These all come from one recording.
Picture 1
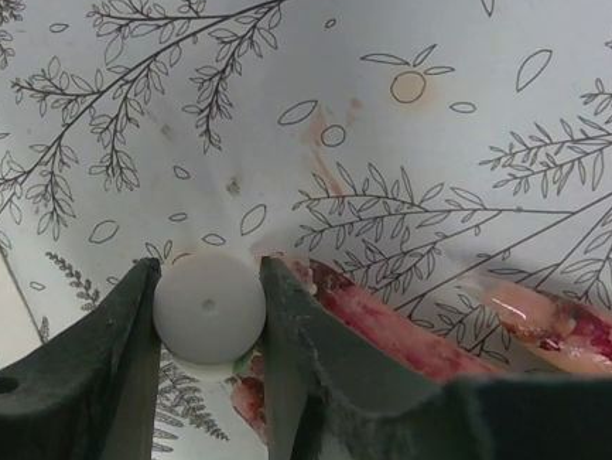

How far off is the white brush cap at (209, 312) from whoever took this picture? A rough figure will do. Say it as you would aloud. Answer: Twelve centimetres.
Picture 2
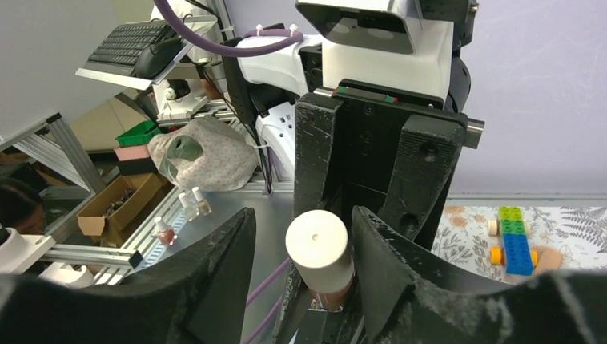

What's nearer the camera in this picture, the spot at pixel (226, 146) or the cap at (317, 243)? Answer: The cap at (317, 243).
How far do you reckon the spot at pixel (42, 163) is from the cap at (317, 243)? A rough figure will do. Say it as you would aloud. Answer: Two hundred sixty-three centimetres.
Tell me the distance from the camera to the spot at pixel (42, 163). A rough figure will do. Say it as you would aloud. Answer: Two hundred seventeen centimetres.
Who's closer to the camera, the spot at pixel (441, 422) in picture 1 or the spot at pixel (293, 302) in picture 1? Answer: The spot at pixel (441, 422) in picture 1.
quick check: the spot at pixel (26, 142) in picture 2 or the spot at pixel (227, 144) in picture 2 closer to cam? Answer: The spot at pixel (227, 144) in picture 2.
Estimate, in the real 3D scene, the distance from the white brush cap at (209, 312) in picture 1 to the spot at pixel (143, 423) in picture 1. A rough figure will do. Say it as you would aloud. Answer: Three centimetres.
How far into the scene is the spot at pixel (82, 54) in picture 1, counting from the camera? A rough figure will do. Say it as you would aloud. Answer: Sixteen centimetres.
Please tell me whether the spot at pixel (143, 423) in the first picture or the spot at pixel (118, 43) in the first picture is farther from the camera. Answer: The spot at pixel (118, 43) in the first picture.
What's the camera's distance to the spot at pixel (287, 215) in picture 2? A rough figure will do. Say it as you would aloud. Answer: Seventy-five centimetres.
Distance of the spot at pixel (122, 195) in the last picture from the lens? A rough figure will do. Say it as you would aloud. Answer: Two hundred twenty-six centimetres.
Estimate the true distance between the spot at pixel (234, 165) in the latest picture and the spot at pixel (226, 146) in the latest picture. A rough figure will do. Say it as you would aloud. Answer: Five centimetres.
